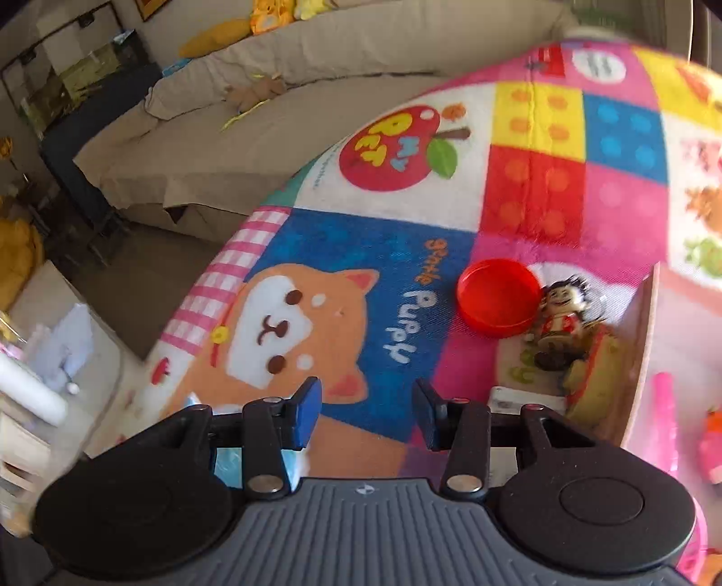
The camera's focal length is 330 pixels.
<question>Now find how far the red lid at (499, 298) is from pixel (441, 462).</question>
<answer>126mm.</answer>
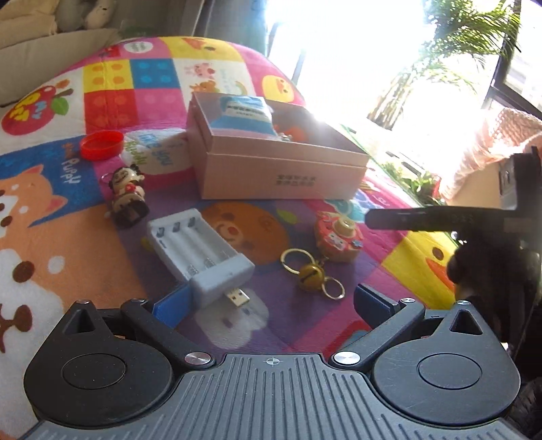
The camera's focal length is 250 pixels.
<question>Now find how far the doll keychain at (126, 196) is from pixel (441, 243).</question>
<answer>397mm.</answer>
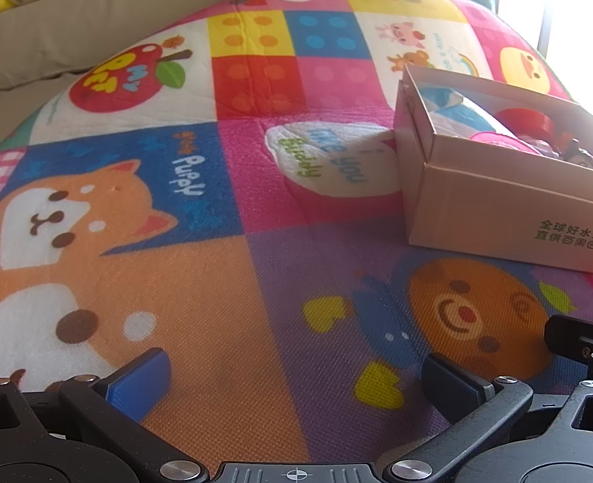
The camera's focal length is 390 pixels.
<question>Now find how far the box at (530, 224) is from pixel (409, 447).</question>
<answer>143mm.</answer>
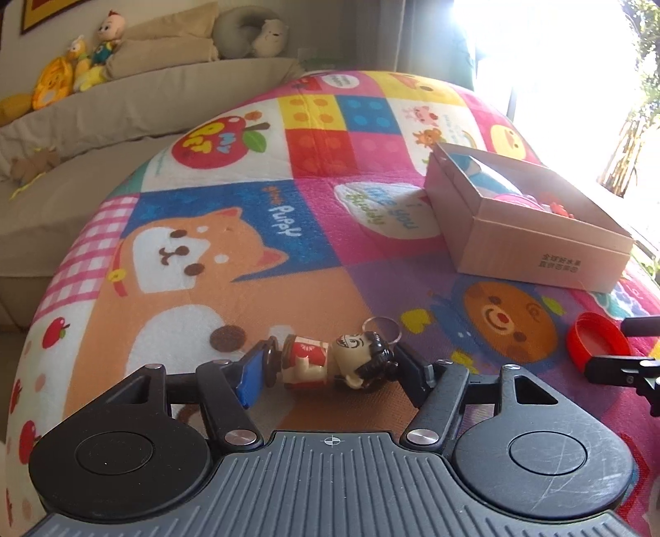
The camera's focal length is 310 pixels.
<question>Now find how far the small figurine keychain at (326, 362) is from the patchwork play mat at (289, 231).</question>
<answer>171mm.</answer>
